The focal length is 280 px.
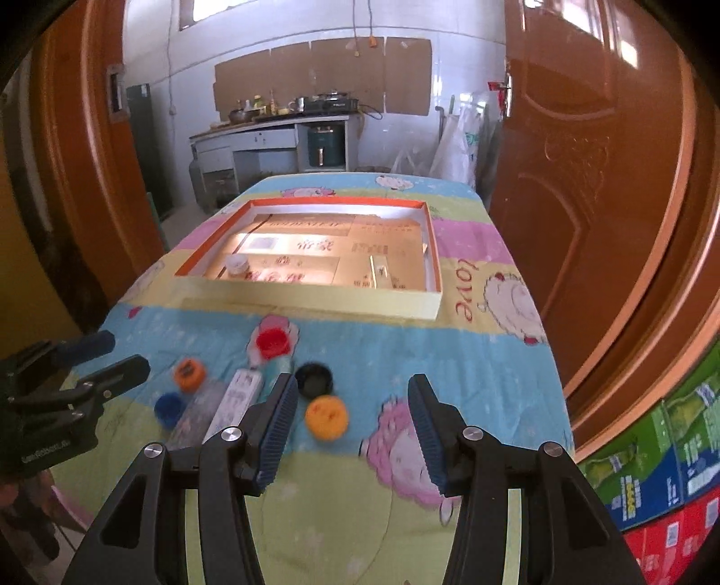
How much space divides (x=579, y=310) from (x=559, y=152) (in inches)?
15.68

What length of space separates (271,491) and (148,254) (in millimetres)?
398

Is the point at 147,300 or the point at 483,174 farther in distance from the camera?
the point at 483,174

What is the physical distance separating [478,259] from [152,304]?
432 millimetres

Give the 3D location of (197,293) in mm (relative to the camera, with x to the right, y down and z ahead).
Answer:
(-184, -17, 287)

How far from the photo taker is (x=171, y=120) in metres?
1.808

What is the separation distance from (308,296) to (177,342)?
0.485 ft

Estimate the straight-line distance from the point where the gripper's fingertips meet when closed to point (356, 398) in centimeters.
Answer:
8.1

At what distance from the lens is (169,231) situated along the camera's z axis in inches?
78.27

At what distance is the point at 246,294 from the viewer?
0.901 ft

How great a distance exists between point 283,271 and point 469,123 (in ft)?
4.530

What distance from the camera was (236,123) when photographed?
149.4 centimetres

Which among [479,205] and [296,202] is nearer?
[296,202]

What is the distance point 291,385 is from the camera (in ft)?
0.360

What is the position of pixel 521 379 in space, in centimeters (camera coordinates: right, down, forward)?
(14.6, 6.3, 20.7)

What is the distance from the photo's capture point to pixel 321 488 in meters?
0.152

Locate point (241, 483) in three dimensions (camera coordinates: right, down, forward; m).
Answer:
(-0.031, 0.048, 0.061)

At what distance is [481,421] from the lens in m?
0.182

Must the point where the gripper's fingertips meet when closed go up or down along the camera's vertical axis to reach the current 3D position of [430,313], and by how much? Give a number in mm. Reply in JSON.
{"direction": "up", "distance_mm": 31}

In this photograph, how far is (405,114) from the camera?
5.519ft

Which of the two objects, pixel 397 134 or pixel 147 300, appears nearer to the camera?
pixel 147 300

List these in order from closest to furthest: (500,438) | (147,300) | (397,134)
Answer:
(500,438) → (147,300) → (397,134)

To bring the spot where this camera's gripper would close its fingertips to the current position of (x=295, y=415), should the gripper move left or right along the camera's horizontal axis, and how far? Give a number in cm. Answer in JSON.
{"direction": "left", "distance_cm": 4.5}

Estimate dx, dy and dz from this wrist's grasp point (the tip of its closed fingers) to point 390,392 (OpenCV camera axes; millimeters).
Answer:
(26, 28, 78)

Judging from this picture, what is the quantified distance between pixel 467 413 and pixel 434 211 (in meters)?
0.373

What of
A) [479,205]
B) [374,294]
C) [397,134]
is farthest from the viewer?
[397,134]

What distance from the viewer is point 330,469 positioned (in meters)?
0.163
